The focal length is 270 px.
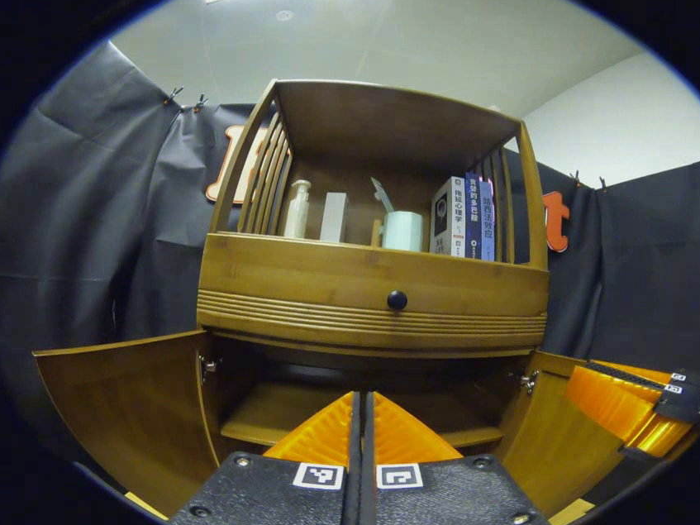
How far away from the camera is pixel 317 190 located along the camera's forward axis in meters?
0.658

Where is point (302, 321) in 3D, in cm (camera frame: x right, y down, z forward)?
(-5.3, 7.4, 28.6)

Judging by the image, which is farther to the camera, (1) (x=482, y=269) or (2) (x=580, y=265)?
(2) (x=580, y=265)

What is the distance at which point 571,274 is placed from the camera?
69.2cm

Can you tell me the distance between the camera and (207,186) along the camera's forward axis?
28.46 inches

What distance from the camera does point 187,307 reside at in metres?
0.615

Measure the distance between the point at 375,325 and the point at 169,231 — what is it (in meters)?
0.694

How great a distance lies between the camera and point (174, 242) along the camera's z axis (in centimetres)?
64.6

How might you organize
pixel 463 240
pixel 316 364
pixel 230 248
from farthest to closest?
pixel 316 364 > pixel 463 240 > pixel 230 248

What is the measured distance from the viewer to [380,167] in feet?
2.201

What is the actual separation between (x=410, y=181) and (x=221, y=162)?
0.603 metres

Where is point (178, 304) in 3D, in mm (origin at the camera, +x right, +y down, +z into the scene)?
(-471, 125, 607)

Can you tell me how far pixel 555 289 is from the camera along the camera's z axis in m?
0.687

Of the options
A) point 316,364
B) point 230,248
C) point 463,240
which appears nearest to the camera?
point 230,248

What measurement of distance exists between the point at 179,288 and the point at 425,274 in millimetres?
649

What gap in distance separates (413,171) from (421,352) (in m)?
0.562

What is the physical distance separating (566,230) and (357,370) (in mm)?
887

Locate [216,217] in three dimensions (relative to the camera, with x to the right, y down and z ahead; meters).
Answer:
(-0.180, -0.070, 0.321)

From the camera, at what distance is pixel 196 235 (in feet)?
2.214

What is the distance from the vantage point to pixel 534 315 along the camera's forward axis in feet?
0.957

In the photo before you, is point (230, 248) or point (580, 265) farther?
point (580, 265)

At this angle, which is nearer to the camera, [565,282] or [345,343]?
[345,343]

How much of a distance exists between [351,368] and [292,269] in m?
0.465
